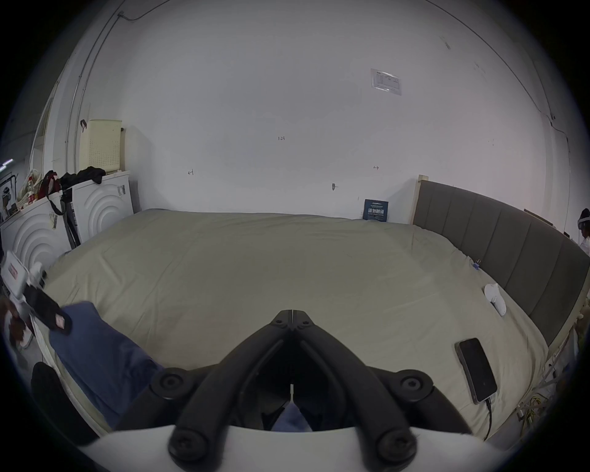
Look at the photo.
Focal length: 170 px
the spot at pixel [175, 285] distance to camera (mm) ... 377
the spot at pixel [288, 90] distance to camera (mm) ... 829
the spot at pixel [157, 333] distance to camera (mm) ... 239
